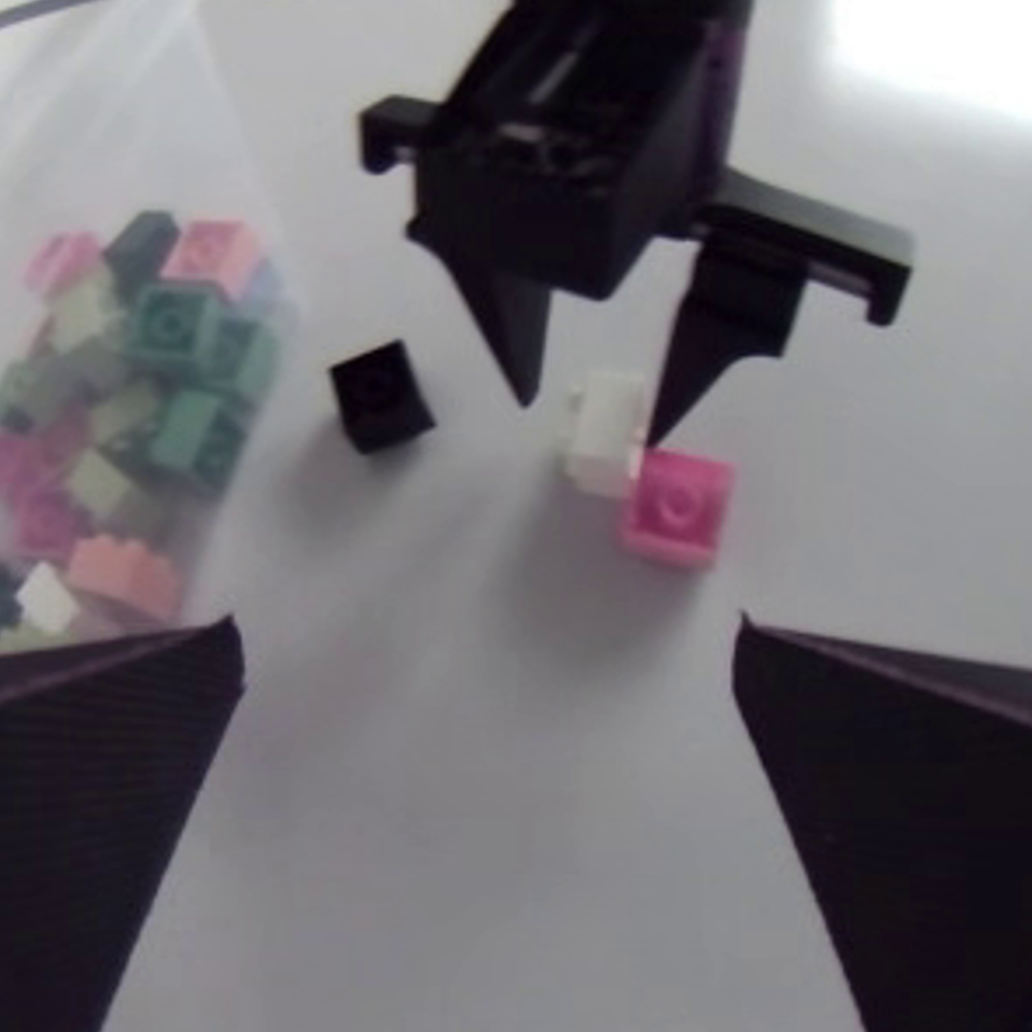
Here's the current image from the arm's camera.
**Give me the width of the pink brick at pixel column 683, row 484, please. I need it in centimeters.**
Probably around 3.0 centimeters.

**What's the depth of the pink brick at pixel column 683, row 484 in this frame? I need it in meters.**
It's 0.251 meters away.

